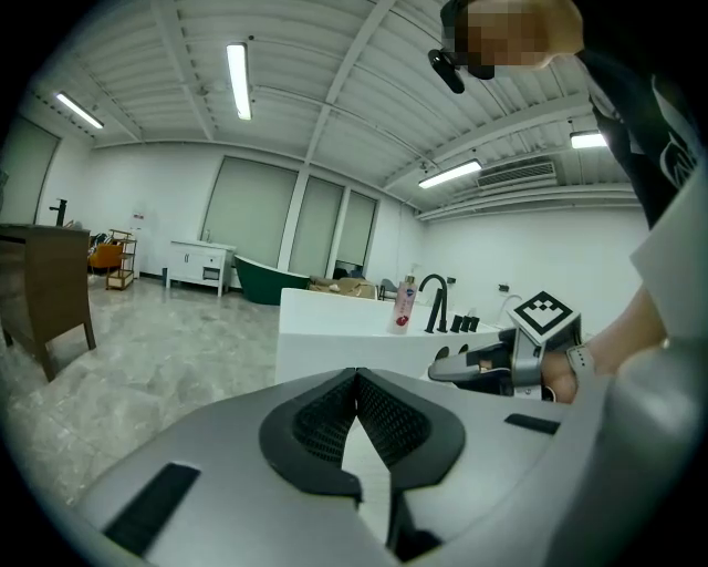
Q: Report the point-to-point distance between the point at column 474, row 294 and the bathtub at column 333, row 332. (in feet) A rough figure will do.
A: 11
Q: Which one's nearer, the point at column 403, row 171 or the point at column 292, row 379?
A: point at column 292, row 379
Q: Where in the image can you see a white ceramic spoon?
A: white ceramic spoon not found
